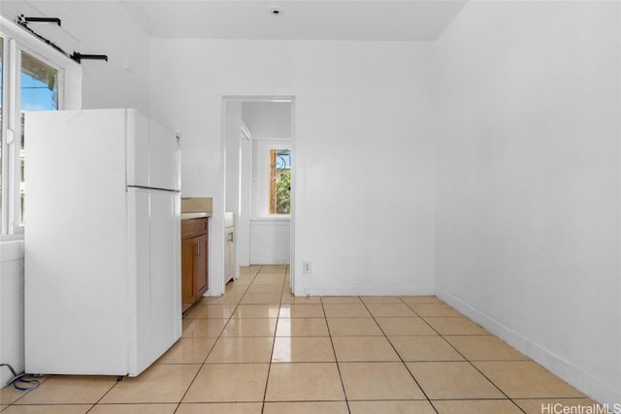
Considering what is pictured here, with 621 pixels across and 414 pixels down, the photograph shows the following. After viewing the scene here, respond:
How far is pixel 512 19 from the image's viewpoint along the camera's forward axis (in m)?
2.42

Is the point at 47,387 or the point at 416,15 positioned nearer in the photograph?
the point at 47,387

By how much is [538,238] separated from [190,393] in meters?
2.09

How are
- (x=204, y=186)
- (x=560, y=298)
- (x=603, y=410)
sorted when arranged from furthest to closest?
(x=204, y=186) → (x=560, y=298) → (x=603, y=410)

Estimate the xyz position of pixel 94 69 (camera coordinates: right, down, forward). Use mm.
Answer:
(-1550, -989, 2650)

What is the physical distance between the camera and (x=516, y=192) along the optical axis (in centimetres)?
237

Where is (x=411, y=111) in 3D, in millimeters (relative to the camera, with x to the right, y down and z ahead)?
(1039, -985, 3783)

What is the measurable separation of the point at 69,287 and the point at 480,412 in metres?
2.09

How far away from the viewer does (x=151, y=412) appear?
165cm

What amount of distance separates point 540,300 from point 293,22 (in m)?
2.94

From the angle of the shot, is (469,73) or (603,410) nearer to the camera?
(603,410)

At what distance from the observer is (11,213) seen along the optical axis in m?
2.01

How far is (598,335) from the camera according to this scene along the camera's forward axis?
68.4 inches

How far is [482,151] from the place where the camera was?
2803 millimetres

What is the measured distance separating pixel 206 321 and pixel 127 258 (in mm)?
1210

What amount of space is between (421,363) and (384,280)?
5.31 ft

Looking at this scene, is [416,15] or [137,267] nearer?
[137,267]

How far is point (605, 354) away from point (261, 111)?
510 centimetres

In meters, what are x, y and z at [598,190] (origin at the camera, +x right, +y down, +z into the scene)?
(1.36, -0.08, 1.75)

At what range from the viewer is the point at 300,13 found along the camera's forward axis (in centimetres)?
320

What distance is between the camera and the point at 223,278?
3.82m

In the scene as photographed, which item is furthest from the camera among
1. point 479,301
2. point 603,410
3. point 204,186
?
point 204,186

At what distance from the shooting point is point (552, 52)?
206 cm
